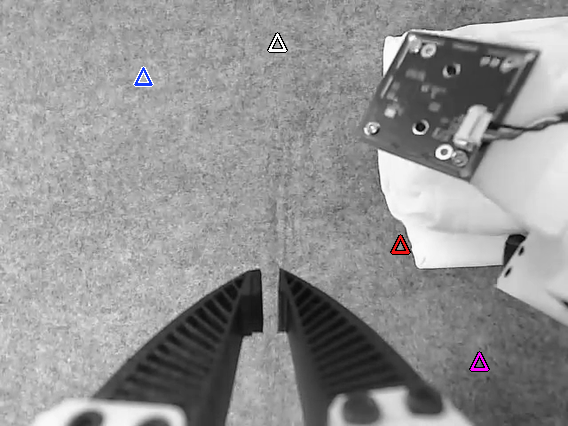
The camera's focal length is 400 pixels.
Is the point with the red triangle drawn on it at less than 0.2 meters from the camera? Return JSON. {"result": false}
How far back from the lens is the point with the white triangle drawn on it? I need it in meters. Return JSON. {"result_m": 0.272}
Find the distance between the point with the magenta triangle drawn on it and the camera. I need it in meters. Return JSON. {"result_m": 0.244}
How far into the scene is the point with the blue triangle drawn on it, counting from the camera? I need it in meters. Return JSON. {"result_m": 0.290}
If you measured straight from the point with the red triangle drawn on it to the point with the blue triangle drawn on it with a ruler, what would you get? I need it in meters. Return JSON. {"result_m": 0.215}
